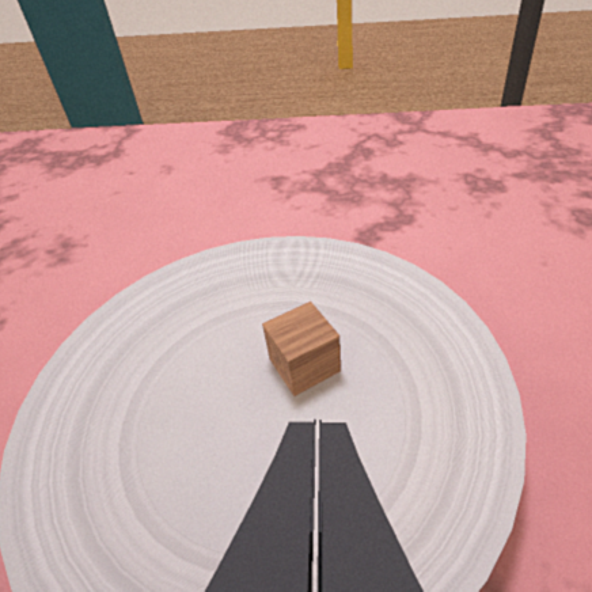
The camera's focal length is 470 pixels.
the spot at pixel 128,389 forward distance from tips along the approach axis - 11 cm
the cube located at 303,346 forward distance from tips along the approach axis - 9 cm
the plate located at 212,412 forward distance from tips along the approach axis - 10 cm
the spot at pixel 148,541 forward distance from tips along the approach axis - 5 cm
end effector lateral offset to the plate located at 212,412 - 5 cm to the left
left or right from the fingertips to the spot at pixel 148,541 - left
